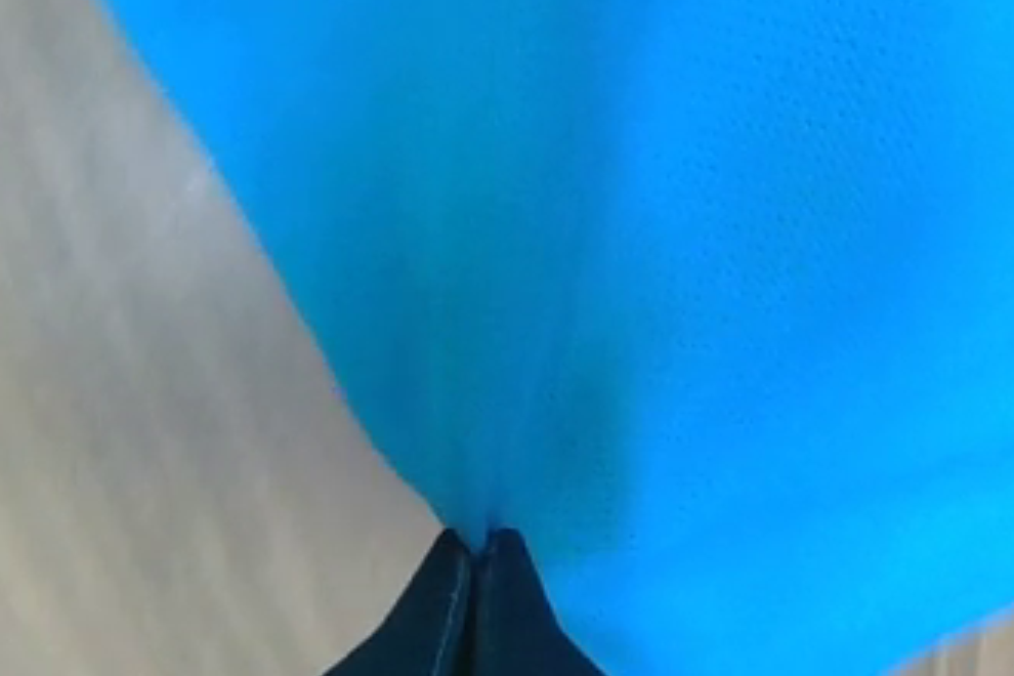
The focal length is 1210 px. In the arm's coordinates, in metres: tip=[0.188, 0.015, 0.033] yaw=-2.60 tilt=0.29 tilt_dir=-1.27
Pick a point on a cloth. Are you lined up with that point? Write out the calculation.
Cloth: pixel (843, 133)
Where the gripper would land: (472, 458)
Error right in the picture ~ 0.047 m
Error up in the picture ~ 0.044 m
Picture right, in the arm's axes = (cos(yaw), sin(yaw)) = (cos(-2.60), sin(-2.60)) = (-0.857, -0.516)
Picture up, in the arm's axes = (-sin(yaw), cos(yaw)) = (0.516, -0.857)
Move = error right * picture right + error up * picture up = 0.047 * (-0.857, -0.516) + 0.044 * (0.516, -0.857) = (-0.018, -0.062) m
New position = tip + move = (0.188, 0.015) + (-0.018, -0.062) = (0.170, -0.047) m
Length of the move = sqrt((-0.018)**2 + (-0.062)**2) = 0.065 m
Lined up (within 0.02 m)? 0.065 >= 0.02, so no
